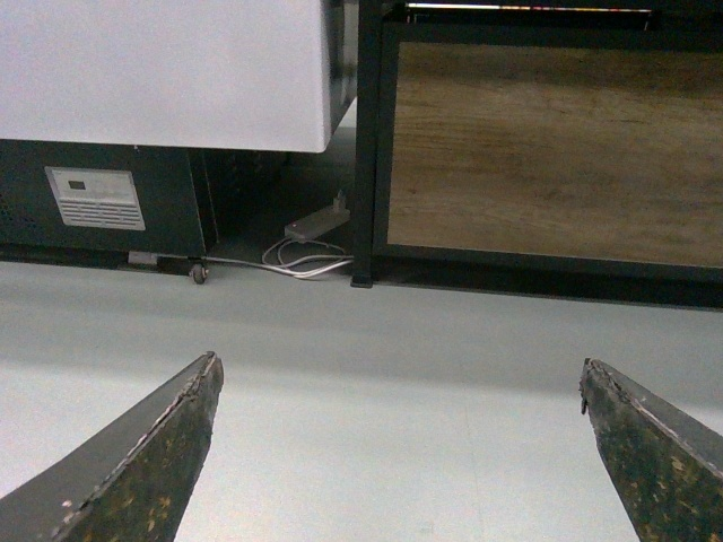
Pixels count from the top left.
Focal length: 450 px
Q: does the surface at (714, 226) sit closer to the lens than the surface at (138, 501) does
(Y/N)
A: N.
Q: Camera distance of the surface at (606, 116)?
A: Around 81 centimeters.
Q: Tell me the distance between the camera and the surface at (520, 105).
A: Around 83 centimeters.
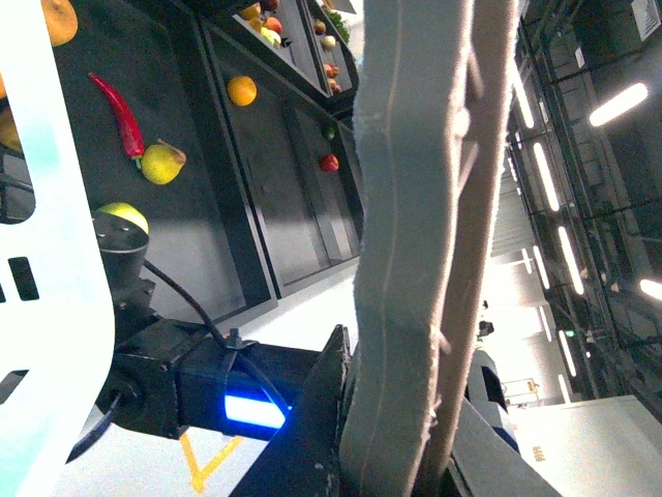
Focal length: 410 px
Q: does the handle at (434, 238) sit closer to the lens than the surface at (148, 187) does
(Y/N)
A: Y.
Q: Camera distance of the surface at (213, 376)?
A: Around 25 centimeters.
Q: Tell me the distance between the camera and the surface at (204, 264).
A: Around 81 centimeters.
